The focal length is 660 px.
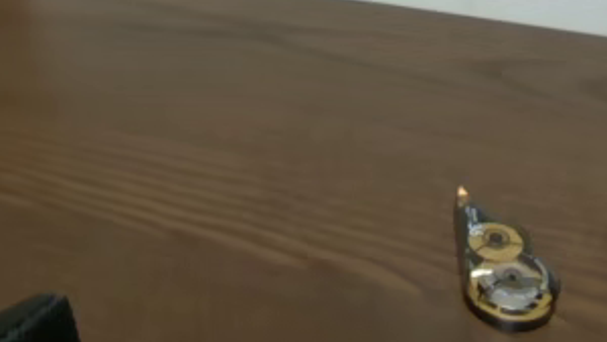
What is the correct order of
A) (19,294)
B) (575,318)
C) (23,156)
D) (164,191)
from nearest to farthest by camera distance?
(575,318) < (19,294) < (164,191) < (23,156)

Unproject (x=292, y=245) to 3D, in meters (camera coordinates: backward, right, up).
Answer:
(-0.359, -0.005, -0.039)

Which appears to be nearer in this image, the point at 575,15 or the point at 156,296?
the point at 156,296

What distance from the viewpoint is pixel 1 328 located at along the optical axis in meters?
0.09

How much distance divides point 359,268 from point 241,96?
0.19 m

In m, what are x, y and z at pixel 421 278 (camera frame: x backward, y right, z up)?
(-0.339, 0.061, -0.054)

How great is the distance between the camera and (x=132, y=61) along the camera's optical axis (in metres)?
0.53

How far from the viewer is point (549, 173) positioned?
0.40m

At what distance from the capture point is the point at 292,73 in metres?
0.51

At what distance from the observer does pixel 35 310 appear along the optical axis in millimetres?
97

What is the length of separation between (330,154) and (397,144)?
0.04 metres

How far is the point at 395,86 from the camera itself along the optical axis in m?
0.49

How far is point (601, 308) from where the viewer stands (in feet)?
1.04

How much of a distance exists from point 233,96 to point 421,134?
140mm

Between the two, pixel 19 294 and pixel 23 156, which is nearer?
pixel 19 294

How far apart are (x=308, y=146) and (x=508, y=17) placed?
26.9 cm

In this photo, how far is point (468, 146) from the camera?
16.93 inches

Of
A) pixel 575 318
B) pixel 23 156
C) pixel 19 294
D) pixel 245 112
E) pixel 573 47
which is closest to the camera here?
pixel 575 318

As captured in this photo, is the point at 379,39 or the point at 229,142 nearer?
the point at 229,142

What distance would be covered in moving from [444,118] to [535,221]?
0.377 ft

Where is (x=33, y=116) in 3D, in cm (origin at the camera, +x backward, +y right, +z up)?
(-46.3, -18.0, 3.8)

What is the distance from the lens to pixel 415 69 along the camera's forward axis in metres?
0.51

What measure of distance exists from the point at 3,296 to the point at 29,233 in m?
0.04
